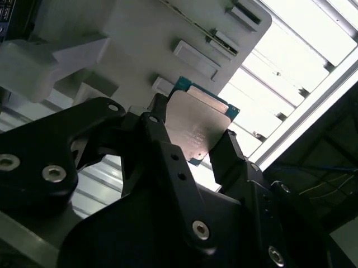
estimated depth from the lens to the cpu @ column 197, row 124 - 14.2 centimeters
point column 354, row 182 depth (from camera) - 134.5 centimeters
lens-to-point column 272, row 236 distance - 7.2 centimeters
